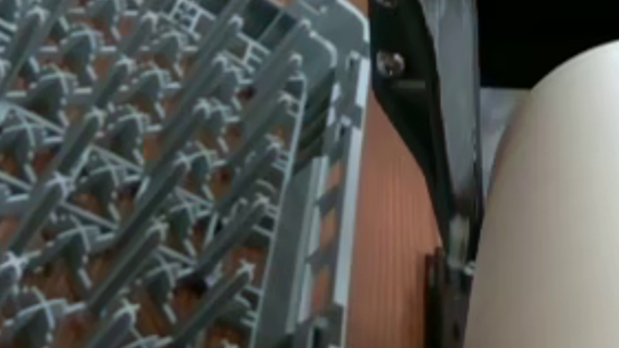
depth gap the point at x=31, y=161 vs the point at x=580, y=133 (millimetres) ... 373
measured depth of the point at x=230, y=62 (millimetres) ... 632
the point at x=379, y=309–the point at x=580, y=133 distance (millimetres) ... 487
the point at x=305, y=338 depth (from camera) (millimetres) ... 424
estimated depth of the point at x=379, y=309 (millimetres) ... 578
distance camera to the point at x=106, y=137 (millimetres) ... 515
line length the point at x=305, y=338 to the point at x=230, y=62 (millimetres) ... 288
